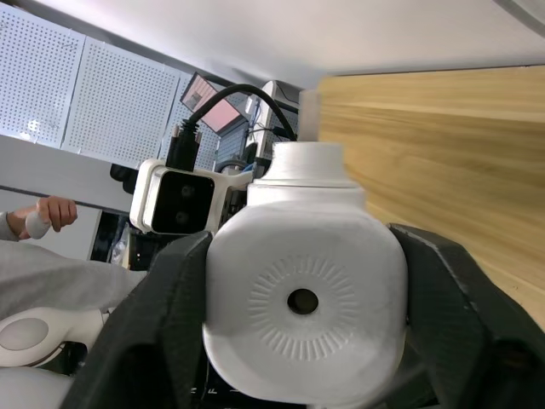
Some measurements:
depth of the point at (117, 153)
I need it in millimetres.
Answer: 1384 millimetres
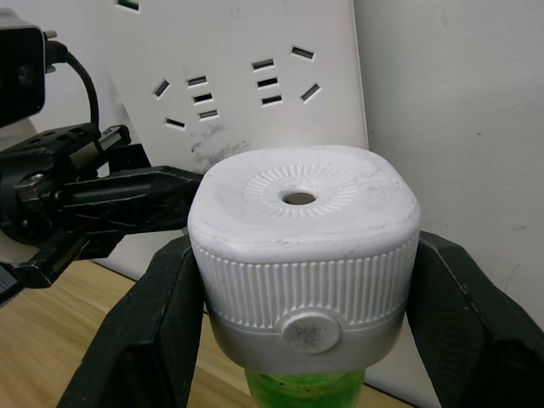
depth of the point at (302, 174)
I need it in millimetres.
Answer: 97 millimetres
